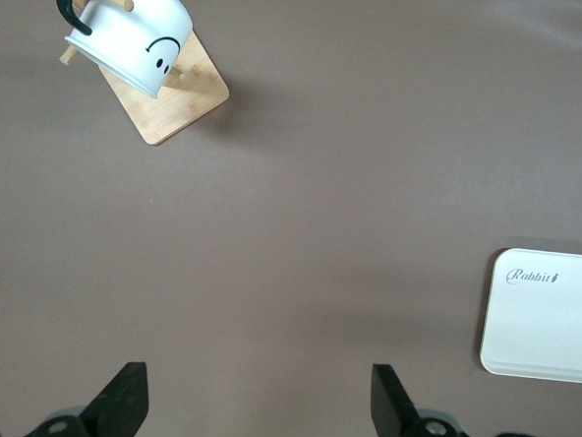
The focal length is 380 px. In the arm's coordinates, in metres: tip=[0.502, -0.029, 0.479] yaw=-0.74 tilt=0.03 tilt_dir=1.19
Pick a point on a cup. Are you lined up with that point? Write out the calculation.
Cup: pixel (137, 44)
Where the gripper would land: (280, 259)
Offset right in the picture ~ -0.121 m
Offset up in the picture ~ 0.231 m
Picture right, in the arm's axes = (cos(yaw), sin(yaw)) = (cos(-0.74), sin(-0.74)) = (0.738, -0.674)
Picture up, in the arm's axes = (-sin(yaw), cos(yaw)) = (0.674, 0.738)
Move = offset right * picture right + offset up * picture up = -0.121 * (0.738, -0.674) + 0.231 * (0.674, 0.738) = (0.066, 0.252) m
Goal = tip + move = (0.502, -0.029) + (0.066, 0.252) = (0.568, 0.223) m
Distance to move = sqrt(0.066**2 + 0.252**2) = 0.260 m
Lined up (within 0.02 m)? 0.260 >= 0.02, so no
